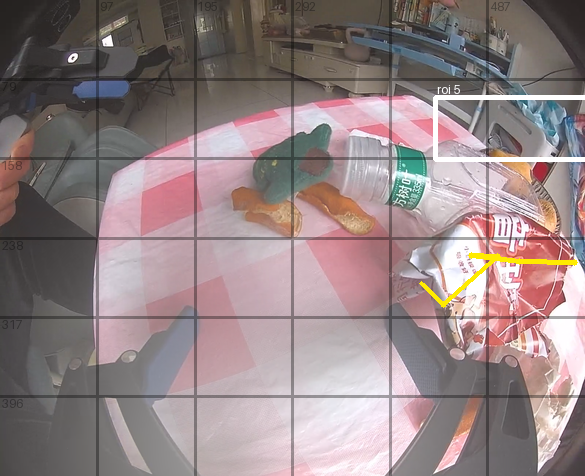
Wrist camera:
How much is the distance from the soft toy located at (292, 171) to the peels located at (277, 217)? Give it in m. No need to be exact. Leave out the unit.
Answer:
0.03
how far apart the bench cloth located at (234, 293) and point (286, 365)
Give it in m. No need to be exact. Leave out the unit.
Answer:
0.05
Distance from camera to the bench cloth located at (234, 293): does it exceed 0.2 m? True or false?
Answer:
False.
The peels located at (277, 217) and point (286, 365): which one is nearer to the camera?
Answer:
point (286, 365)
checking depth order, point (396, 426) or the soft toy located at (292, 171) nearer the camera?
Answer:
point (396, 426)
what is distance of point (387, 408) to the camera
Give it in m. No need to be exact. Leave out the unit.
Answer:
0.08
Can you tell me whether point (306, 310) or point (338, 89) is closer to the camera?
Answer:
point (306, 310)
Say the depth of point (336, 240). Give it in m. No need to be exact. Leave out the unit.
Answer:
0.14
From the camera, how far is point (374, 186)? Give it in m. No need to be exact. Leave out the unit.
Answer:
0.12
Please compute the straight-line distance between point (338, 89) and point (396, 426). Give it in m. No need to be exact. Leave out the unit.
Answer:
1.88
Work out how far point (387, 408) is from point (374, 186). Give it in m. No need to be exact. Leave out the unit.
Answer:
0.12
